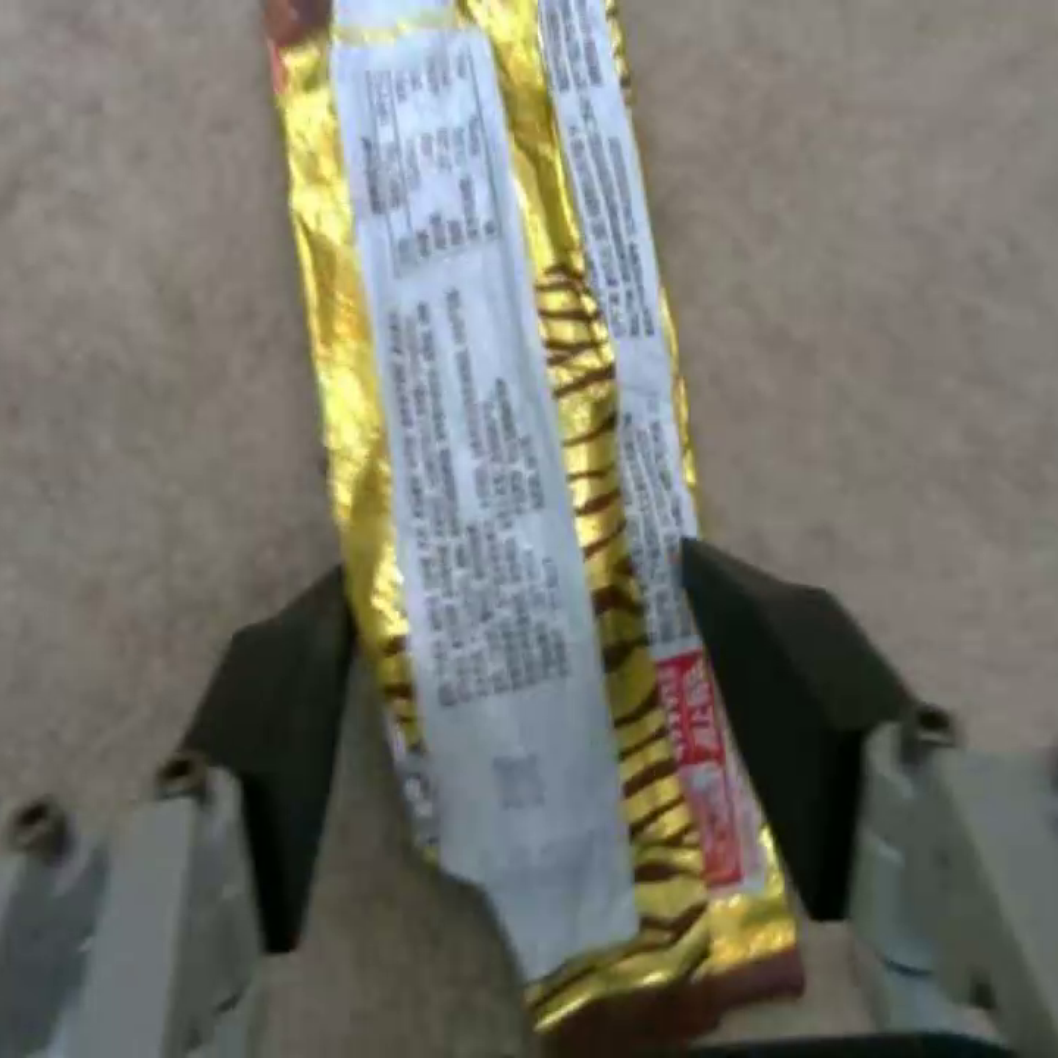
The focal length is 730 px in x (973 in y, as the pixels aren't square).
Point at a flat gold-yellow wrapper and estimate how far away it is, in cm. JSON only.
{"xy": [468, 366], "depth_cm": 14.5}
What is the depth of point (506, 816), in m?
0.14
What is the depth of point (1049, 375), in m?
0.16
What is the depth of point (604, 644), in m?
0.14
